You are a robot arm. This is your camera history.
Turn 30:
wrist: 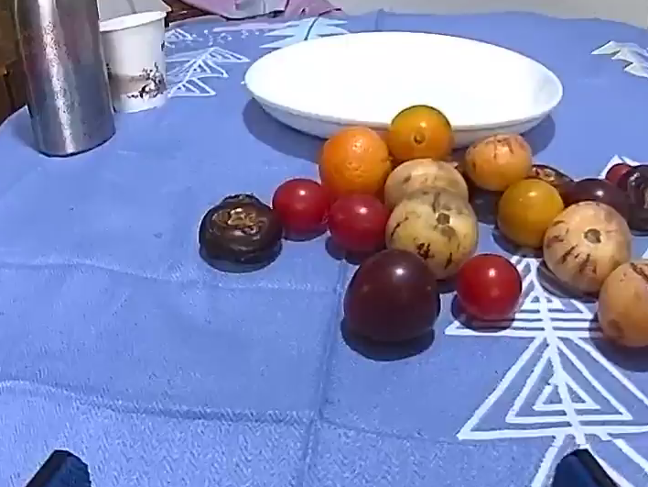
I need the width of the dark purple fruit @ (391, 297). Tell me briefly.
The physical width of the dark purple fruit @ (391, 297) comes out to 38 mm.
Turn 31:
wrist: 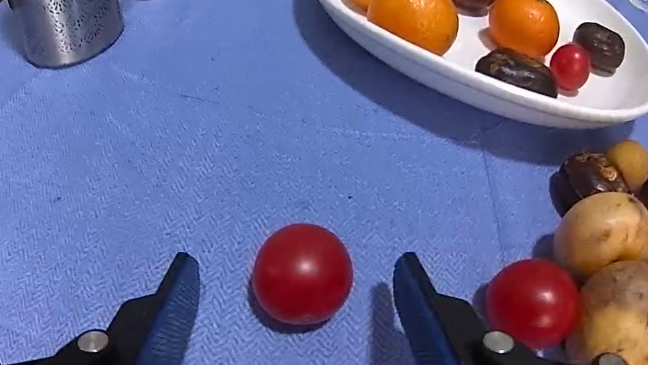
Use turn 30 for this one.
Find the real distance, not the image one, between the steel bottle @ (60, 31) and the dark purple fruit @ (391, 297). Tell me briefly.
The steel bottle @ (60, 31) and the dark purple fruit @ (391, 297) sit about 328 mm from each other.
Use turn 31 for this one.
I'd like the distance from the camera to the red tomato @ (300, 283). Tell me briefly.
The estimated depth of the red tomato @ (300, 283) from the camera is 109 mm.
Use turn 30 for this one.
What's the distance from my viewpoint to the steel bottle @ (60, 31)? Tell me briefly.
The z-distance from the camera to the steel bottle @ (60, 31) is 356 mm.
